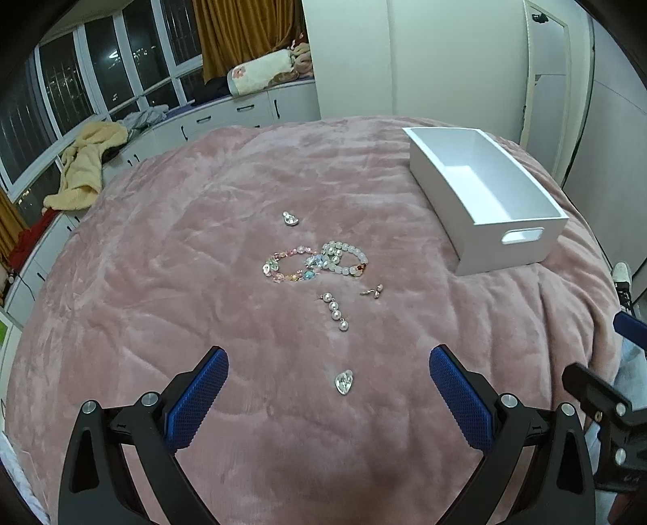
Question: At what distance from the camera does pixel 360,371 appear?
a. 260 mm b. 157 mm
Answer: a

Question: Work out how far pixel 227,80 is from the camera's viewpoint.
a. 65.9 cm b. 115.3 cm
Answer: b

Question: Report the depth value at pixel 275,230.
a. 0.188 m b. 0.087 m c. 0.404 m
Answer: c

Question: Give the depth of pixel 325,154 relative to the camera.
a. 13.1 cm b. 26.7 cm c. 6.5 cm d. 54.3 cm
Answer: d

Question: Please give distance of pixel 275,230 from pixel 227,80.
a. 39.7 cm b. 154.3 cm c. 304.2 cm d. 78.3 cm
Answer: b

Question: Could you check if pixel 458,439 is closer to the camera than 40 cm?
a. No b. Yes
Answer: b

